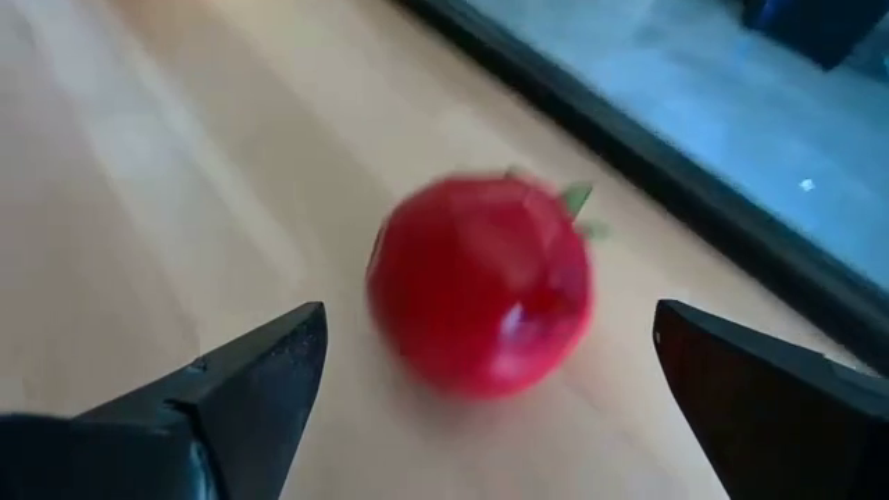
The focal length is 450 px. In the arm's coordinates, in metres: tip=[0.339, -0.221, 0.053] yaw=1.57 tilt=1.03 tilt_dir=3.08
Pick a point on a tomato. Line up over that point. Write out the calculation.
Tomato: pixel (479, 272)
Where the gripper would land: (477, 347)
Error right in the image ≈ -0.001 m
Error up in the image ≈ 0.014 m
Image right, in the arm's axes = (cos(yaw), sin(yaw)) = (cos(1.57), sin(1.57)) = (0.001, 1.000)
Image up, in the arm's axes = (-sin(yaw), cos(yaw)) = (-1.000, 0.001)
Move = error right × image right + error up × image up = -0.001 × (0.001, 1.000) + 0.014 × (-1.000, 0.001) = (-0.014, -0.001) m
New position = tip + move = (0.339, -0.221) + (-0.014, -0.001) = (0.325, -0.222) m
Distance to move = √((-0.014)² + (-0.001)²) = 0.014 m
Already lined up (within 0.02 m)? 0.014 < 0.02, so yes
